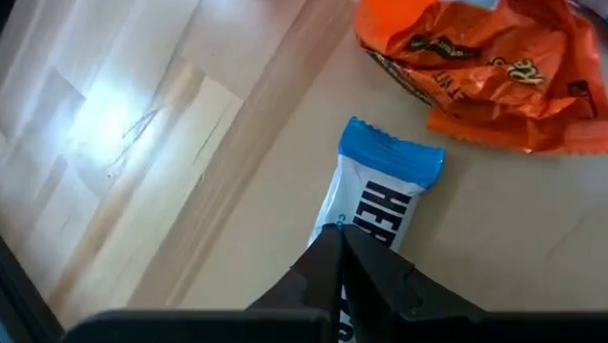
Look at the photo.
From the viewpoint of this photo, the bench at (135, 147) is 0.152 m away.
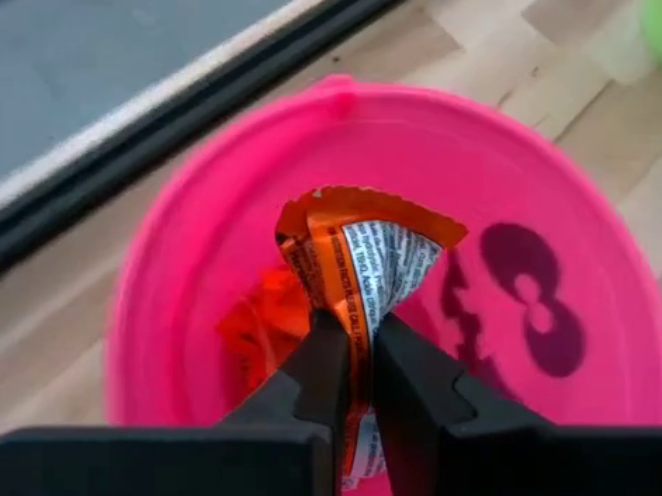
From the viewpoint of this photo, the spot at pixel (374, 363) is 0.089 m away.
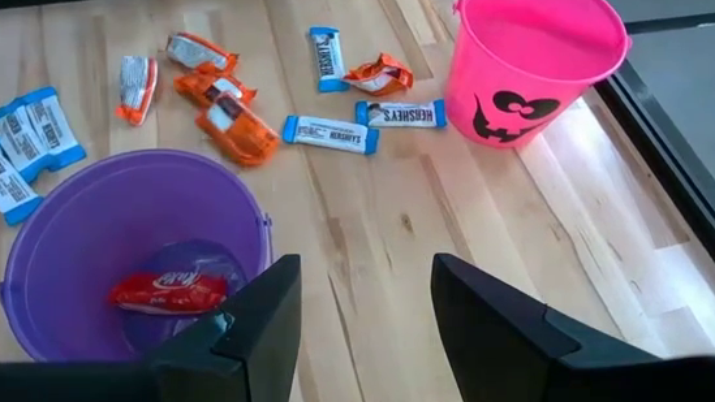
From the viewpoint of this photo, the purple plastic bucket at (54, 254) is 0.257 m away.
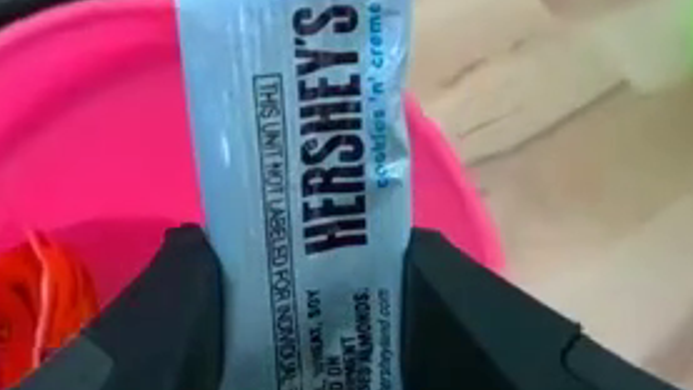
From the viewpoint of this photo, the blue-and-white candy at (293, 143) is 0.098 m away.
